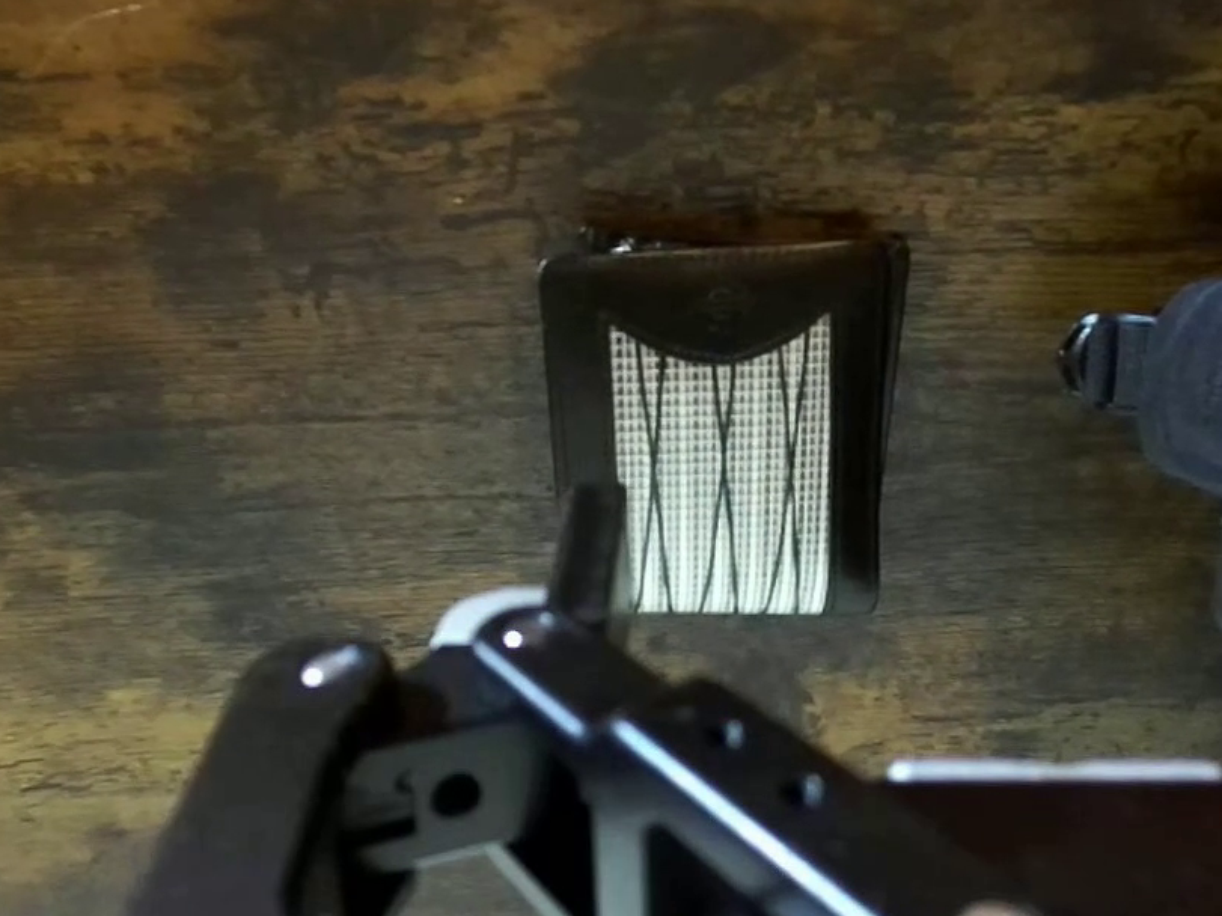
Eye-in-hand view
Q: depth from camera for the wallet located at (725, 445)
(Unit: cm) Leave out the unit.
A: 29.9
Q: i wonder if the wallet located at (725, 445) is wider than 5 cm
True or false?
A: true
